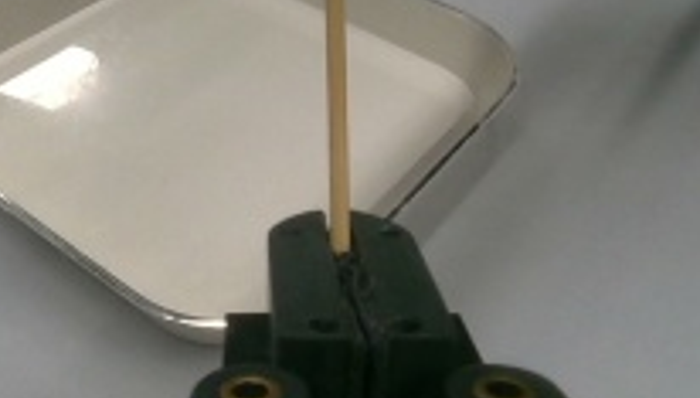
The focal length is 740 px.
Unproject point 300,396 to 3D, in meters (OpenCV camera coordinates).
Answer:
(-0.005, 0.019, 0.069)

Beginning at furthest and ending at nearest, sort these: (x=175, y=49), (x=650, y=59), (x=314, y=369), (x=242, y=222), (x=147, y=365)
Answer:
(x=650, y=59) → (x=175, y=49) → (x=242, y=222) → (x=147, y=365) → (x=314, y=369)

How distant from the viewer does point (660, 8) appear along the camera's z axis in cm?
30.7

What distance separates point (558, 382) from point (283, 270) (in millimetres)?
109

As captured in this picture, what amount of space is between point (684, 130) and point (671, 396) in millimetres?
105

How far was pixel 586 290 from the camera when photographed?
19.9 cm

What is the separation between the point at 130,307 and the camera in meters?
0.173

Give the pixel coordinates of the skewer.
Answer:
(331, 79)

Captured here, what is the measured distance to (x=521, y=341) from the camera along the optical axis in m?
0.184

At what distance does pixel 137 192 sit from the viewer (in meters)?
0.198

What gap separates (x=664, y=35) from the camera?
0.292 m

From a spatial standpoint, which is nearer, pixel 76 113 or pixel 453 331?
pixel 453 331

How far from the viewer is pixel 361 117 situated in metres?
0.233

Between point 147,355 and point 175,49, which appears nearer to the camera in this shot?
point 147,355

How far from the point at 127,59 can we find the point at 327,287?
17.3cm

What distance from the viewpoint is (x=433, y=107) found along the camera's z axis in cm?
24.1

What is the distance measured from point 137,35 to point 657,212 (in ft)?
0.564

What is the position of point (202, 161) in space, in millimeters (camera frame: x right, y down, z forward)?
(-43, -11, 209)
